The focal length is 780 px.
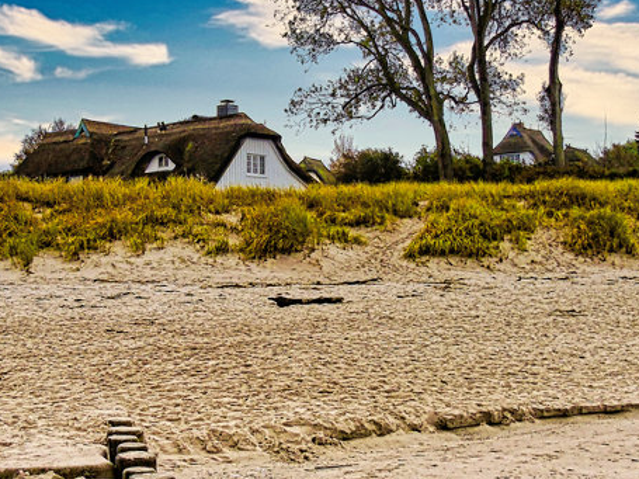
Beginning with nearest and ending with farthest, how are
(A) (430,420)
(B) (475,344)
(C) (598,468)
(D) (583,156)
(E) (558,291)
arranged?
(C) (598,468) < (A) (430,420) < (B) (475,344) < (E) (558,291) < (D) (583,156)

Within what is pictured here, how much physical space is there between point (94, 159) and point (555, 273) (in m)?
37.7

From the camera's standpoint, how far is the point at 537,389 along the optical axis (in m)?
7.36

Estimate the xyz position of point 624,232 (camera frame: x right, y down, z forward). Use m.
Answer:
(4.51, -0.10, 12.08)

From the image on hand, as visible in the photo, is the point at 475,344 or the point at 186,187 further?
the point at 186,187

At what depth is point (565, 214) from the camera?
12737 millimetres

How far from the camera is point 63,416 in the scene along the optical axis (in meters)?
6.20

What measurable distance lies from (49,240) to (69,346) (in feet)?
9.74

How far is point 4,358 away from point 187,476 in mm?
3060

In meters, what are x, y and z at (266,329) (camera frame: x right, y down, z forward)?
(-0.60, 0.98, 8.51)

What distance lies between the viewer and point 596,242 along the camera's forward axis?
11.9m

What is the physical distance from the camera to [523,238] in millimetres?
11803

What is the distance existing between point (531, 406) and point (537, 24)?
2382 cm

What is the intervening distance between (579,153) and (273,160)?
32.4 m

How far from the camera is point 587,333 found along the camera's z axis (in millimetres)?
8991

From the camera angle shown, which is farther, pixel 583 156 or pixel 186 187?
pixel 583 156

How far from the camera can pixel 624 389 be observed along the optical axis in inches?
294

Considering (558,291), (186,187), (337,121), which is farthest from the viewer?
(337,121)

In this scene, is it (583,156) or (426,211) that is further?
(583,156)

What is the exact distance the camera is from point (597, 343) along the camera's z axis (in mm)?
8709

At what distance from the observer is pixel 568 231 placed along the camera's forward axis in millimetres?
12152

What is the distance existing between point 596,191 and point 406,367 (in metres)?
7.77

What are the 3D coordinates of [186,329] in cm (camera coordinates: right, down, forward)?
(-146, 98, 837)
